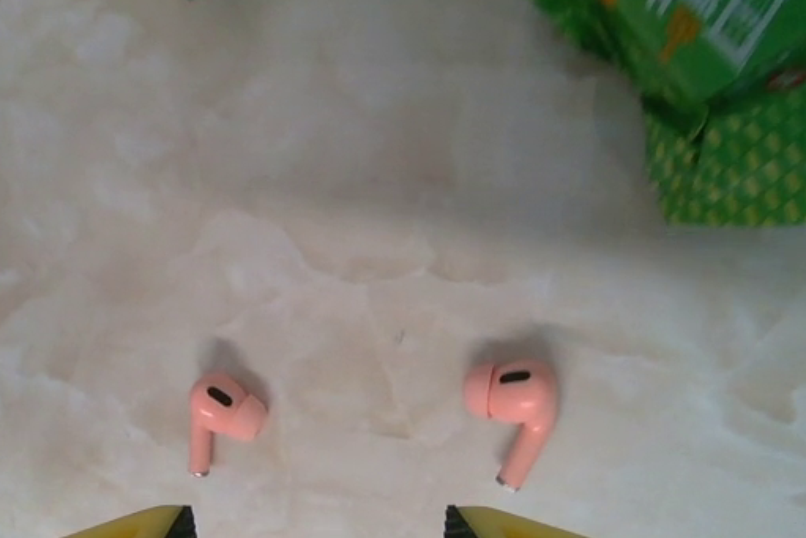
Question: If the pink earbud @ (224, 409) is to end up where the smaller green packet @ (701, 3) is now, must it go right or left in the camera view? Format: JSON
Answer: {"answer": "right"}

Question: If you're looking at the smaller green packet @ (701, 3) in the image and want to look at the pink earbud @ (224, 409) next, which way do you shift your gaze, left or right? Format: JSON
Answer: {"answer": "left"}

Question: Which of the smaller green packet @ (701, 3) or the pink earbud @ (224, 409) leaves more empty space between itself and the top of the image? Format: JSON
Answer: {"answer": "the pink earbud"}

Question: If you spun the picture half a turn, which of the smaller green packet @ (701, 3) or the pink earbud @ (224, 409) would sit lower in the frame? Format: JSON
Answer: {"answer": "the smaller green packet"}

